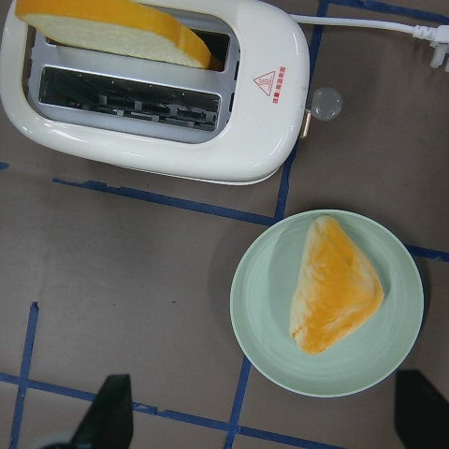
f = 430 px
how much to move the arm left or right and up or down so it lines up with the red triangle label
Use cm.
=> 1.3 right, 14.4 up
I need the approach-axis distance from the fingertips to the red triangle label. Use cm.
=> 15.3
